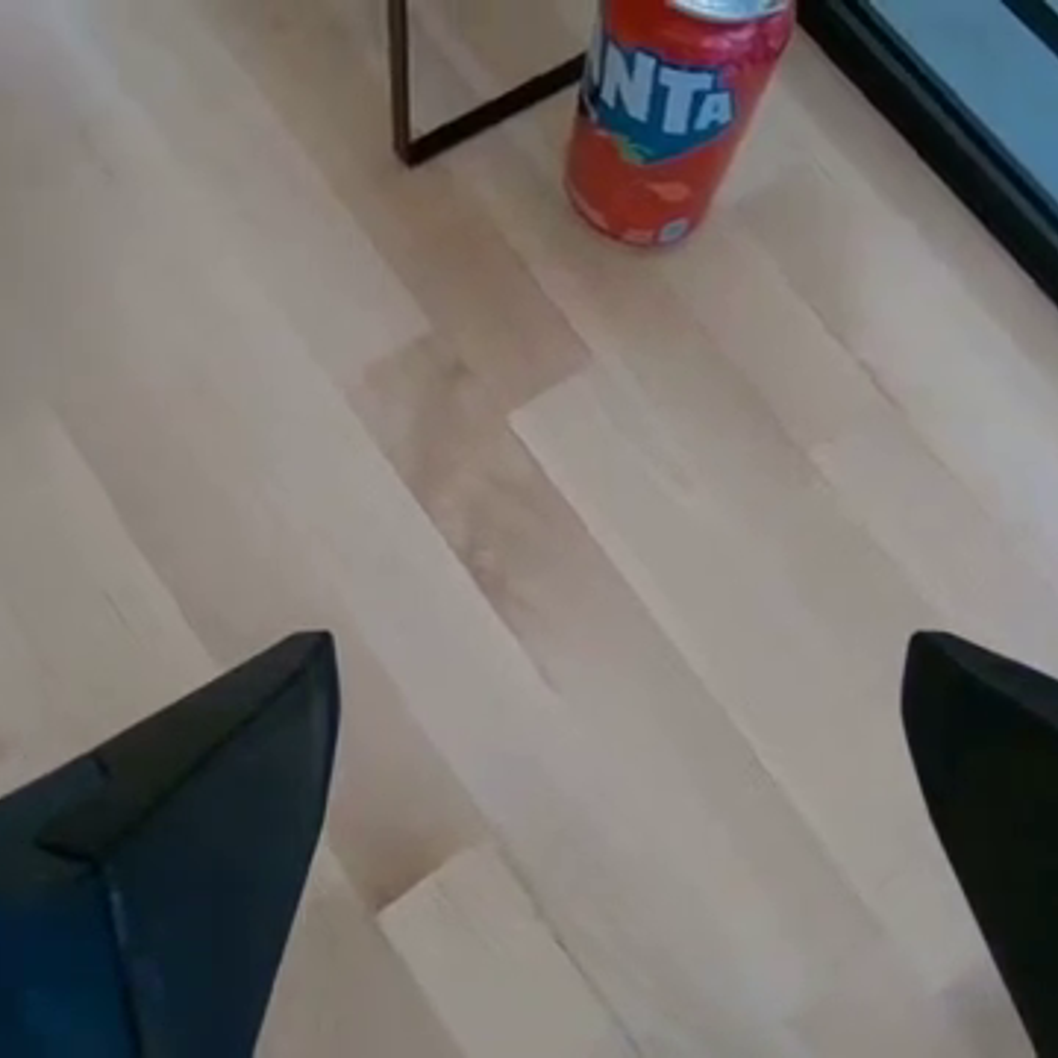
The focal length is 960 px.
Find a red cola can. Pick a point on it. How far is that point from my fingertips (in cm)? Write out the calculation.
Where the fingertips would meet: pixel (631, 692), depth: about 10.9 cm
Red cola can: pixel (680, 57), depth: about 30.7 cm
Forward = object depth - fingertip depth = 30.7 - 10.9 = 19.8 cm
Right of the fingertips: about 3.5 cm
Down from the fingertips: about -17.1 cm
Distance = sqrt(forward^2 + right^2 + down^2) = sqrt(19.8^2 + 3.5^2 + (-17.1)^2) = 26.4 cm
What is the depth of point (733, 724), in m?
0.350
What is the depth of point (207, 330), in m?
0.374
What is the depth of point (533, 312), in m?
0.394
